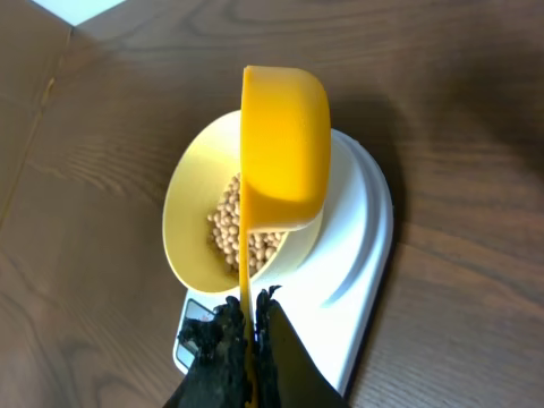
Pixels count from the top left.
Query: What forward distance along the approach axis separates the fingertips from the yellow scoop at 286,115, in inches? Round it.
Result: 2in or so.
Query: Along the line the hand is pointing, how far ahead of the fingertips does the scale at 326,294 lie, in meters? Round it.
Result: Roughly 0.11m.
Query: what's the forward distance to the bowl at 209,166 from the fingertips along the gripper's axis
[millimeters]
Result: 191mm forward.
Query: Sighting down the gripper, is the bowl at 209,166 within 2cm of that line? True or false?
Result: False
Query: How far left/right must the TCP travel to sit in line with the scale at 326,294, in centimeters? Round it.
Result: That's 5cm to the right.
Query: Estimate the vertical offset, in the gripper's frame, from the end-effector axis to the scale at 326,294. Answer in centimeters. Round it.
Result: Move 7cm down.
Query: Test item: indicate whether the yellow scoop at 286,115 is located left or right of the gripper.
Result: Easy: right.
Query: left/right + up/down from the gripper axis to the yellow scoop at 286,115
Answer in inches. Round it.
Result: You'd move 1in to the right and 2in up.
